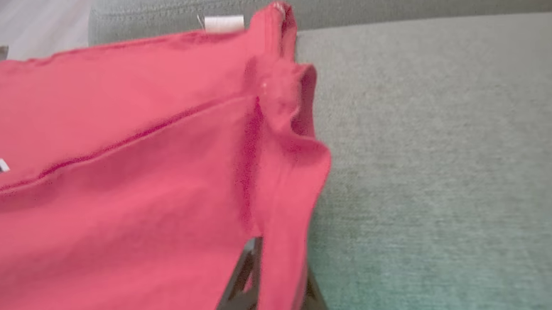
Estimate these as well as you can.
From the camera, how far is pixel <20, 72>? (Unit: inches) 9.5in
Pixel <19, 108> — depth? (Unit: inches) 7.8in
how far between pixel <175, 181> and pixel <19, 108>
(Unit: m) 0.139m
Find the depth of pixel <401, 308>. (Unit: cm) 9.2cm
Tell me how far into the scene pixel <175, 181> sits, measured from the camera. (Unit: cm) 11.8cm
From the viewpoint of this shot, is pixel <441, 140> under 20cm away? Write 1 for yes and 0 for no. 1
